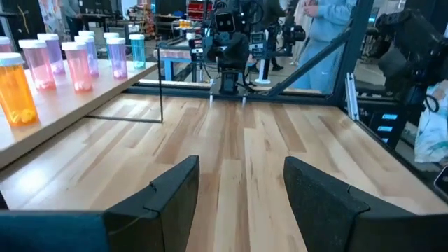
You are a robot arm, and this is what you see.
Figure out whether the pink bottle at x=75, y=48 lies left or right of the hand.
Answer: Left
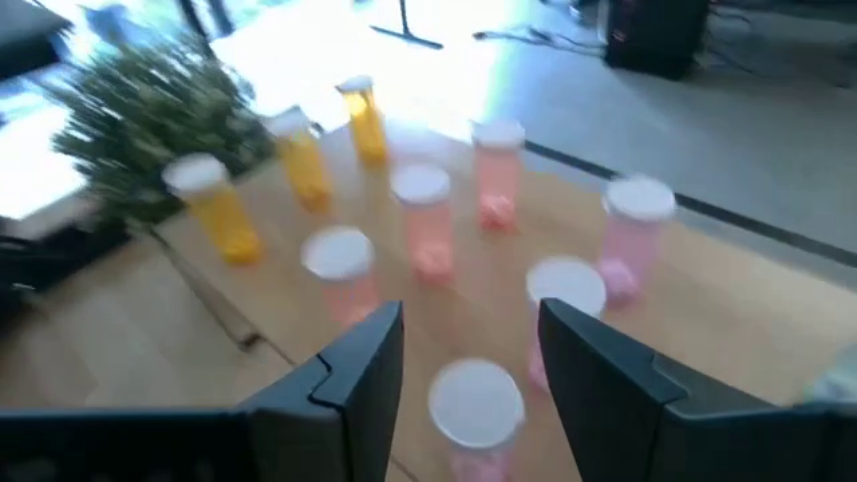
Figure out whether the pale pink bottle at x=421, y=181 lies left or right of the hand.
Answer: Left
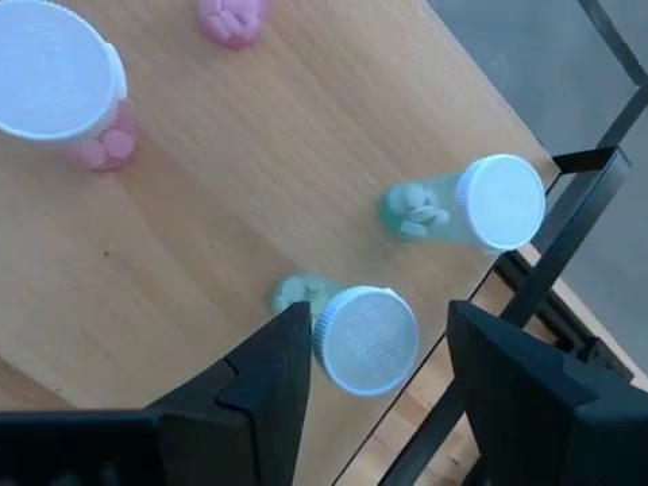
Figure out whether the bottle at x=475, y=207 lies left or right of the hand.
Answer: Right
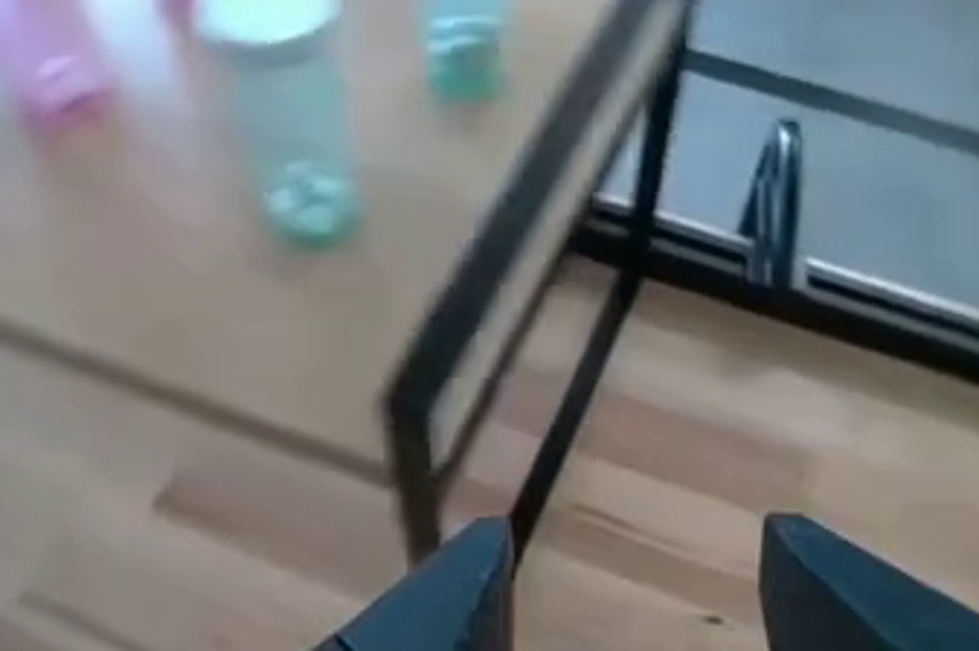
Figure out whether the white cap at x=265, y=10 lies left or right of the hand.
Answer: Left
